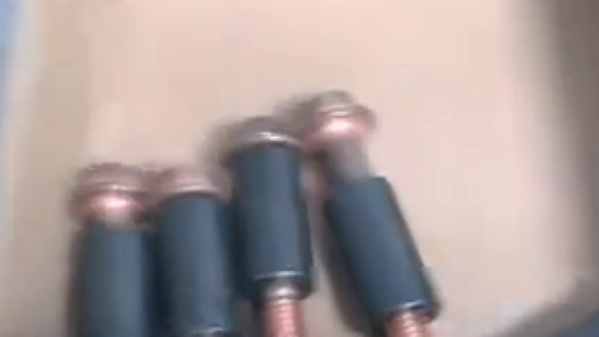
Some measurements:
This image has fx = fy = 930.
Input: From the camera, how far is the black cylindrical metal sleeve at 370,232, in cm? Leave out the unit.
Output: 21.5
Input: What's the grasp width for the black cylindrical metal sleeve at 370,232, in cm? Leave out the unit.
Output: 1.7
